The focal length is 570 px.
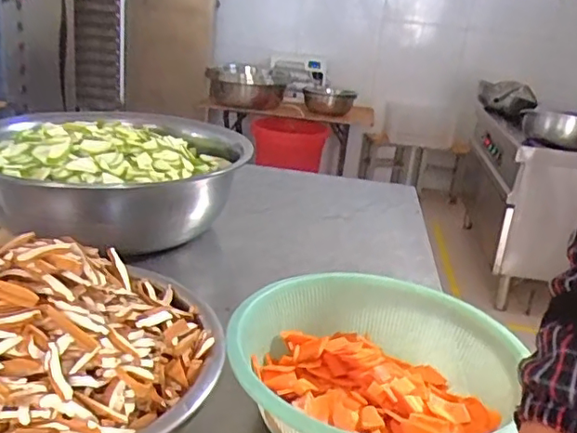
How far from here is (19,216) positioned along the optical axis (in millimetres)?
1022

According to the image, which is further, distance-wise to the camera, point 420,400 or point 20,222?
point 20,222

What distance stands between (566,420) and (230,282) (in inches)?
30.65

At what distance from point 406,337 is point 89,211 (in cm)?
54.8

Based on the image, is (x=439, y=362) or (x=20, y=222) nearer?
(x=439, y=362)

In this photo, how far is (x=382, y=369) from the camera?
688 mm

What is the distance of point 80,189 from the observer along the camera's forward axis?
91.3 cm

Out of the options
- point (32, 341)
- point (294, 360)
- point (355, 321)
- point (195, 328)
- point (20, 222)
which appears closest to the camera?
point (32, 341)

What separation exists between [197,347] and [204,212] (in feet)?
1.784

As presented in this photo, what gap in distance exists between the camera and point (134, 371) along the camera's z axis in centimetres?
53.8

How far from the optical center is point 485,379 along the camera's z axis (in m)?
0.752

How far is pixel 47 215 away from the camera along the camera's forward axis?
3.229 feet

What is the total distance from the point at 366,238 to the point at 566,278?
936mm

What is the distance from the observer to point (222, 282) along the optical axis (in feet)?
3.374

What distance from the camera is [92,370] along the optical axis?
52.0 centimetres

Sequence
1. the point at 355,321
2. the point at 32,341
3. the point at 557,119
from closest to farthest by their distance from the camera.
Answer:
the point at 32,341 → the point at 355,321 → the point at 557,119

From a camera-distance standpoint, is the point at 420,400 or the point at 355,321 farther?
the point at 355,321

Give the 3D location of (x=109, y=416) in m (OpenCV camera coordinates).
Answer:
(-0.151, 0.169, 0.489)

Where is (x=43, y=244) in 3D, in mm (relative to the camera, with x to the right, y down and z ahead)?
(-237, 27, 562)

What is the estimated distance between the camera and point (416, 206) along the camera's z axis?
1.476 meters

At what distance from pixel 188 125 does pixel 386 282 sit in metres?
0.793

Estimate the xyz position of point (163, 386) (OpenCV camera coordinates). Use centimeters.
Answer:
(-12.3, 16.6, 56.6)

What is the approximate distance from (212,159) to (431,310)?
2.118 ft
